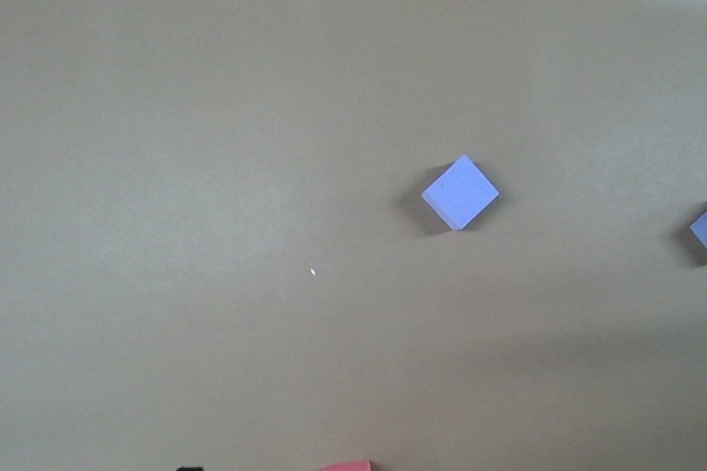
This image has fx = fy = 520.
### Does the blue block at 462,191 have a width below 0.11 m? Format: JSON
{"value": true}

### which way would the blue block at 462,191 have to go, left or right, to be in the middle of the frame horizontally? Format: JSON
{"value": "left"}

